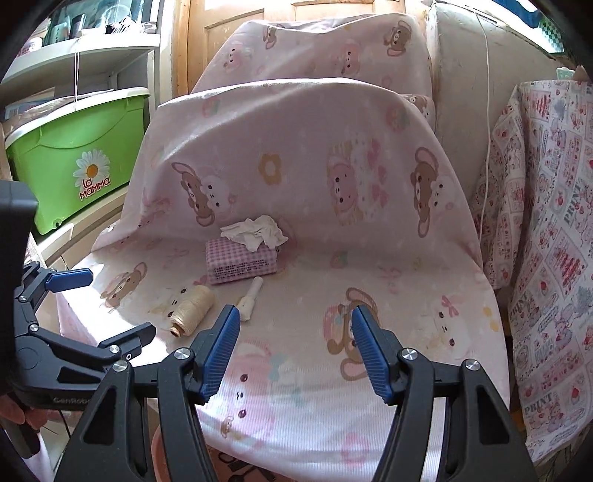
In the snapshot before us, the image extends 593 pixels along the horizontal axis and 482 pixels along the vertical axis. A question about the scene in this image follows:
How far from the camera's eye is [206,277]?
237 millimetres

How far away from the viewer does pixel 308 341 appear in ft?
0.572

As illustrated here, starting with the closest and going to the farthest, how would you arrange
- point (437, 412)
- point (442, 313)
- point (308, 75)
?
point (437, 412) → point (442, 313) → point (308, 75)

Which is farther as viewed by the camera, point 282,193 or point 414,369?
point 282,193

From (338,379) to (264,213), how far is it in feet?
0.616

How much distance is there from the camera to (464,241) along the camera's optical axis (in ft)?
0.767

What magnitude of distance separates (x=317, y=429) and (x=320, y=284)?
0.143 metres

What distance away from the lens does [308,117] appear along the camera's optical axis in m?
0.185

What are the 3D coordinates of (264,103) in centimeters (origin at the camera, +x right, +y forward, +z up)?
(-3.0, 17.8, 13.6)

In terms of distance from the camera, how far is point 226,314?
103 millimetres

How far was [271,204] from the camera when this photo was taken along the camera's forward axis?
0.247 meters

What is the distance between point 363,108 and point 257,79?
0.894ft

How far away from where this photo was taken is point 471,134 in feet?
0.934

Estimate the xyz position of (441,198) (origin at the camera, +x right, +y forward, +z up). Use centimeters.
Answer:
(16.7, 21.9, 6.0)

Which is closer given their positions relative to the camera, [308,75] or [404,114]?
[404,114]

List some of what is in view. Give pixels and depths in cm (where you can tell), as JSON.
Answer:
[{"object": "green lidded box", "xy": [78, 159]}, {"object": "small rolled white paper", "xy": [251, 297], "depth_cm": 20.4}, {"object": "pink checked tissue pack", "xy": [243, 264], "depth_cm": 22.3}, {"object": "cream thread spool", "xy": [192, 310]}, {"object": "crumpled white tissue", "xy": [255, 228], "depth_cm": 23.7}, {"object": "patterned cloth", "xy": [548, 259]}]

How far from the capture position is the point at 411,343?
0.546 ft
